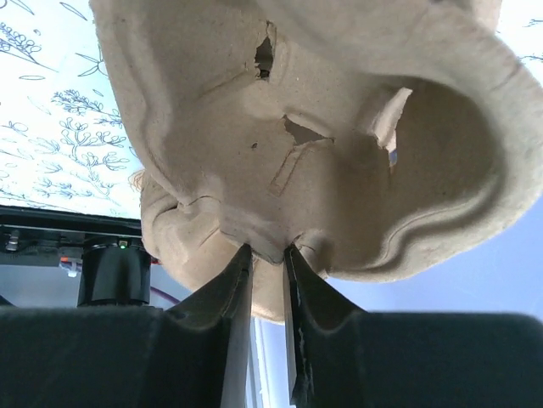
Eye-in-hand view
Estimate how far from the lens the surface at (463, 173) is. It's roughly 87mm from the lens.
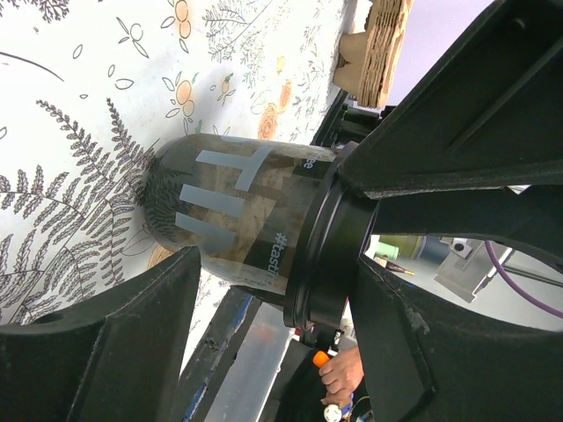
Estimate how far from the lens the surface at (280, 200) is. It's roughly 134mm from the lens.
